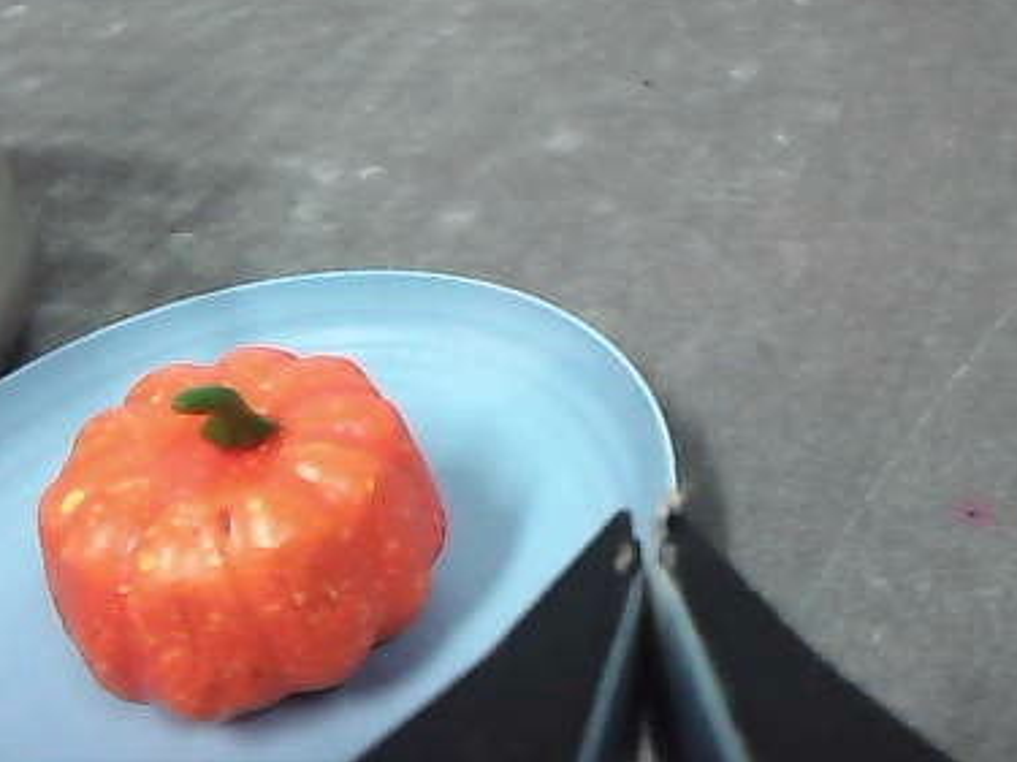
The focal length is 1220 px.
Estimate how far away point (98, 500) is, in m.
0.237
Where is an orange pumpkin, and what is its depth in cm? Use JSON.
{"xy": [242, 524], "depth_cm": 23.2}
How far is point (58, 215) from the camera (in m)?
0.456
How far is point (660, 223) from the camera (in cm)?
41.4
